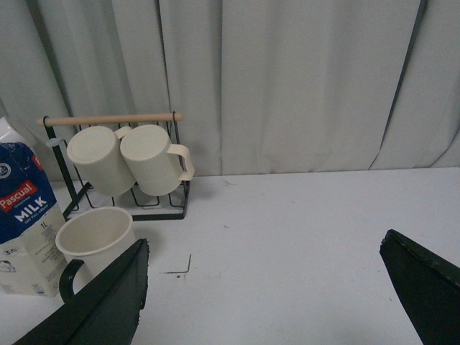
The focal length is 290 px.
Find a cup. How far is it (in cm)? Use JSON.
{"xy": [93, 241], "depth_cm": 41.3}
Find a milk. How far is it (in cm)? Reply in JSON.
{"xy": [25, 215], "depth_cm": 33.3}
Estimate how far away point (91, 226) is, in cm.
40.5
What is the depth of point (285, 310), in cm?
36.0
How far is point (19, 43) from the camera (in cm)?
45.1
